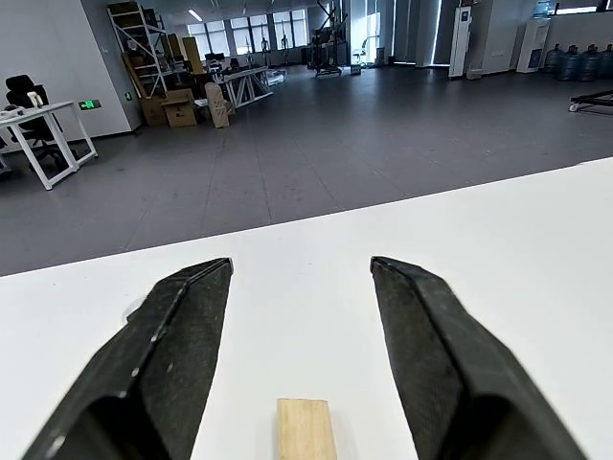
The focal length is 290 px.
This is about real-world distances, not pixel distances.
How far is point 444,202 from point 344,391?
311 mm

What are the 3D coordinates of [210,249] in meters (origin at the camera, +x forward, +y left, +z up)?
(0.388, 0.125, -0.002)

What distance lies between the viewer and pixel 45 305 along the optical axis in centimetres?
33.7

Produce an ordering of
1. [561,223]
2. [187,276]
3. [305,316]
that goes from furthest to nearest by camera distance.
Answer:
[561,223] → [305,316] → [187,276]

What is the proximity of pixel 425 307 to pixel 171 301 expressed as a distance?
57mm

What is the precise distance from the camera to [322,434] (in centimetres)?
17.7

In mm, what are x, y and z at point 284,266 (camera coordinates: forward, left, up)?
(343, 22, -22)

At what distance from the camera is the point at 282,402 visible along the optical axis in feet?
0.639

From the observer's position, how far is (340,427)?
19.9 cm

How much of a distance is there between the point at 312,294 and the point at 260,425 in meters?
0.128

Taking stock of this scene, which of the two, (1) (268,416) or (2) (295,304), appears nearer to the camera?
(1) (268,416)

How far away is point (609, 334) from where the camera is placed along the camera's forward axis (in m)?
0.228

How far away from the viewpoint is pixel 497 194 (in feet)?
1.359

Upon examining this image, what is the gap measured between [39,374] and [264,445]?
0.223m

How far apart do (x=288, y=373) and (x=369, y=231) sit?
21.5 centimetres

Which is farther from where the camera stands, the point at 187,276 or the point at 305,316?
the point at 305,316

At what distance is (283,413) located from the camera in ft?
0.621

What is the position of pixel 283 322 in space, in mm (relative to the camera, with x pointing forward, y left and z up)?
(276, 20, -71)

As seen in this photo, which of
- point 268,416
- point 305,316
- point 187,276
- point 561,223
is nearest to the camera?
point 187,276

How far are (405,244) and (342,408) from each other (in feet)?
0.679

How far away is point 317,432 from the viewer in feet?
0.582

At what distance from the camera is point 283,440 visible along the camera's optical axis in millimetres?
177

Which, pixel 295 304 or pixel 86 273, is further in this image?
pixel 86 273
